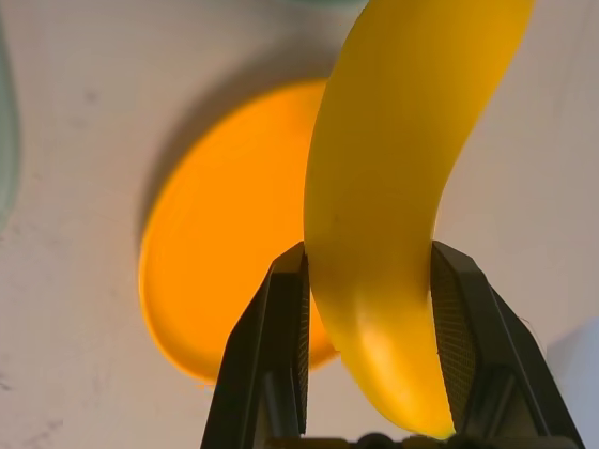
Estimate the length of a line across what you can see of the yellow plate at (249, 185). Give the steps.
True size: about 15.8 cm
Edge pixels: (155, 340), (314, 81)
Apparent size = sqrt((314 - 155)^2 + (340 - 81)^2) = 304 px
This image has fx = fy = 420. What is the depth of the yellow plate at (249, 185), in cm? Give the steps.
Depth = focal length * true size / apparent size = 420 * 15.8 / 304 = 21.8 cm
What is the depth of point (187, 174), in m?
0.199
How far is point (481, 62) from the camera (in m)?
0.103
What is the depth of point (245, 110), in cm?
19.9
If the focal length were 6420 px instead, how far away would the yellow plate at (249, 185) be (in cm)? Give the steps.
Depth = focal length * true size / apparent size = 6420 * 15.8 / 304 = 333.7 cm
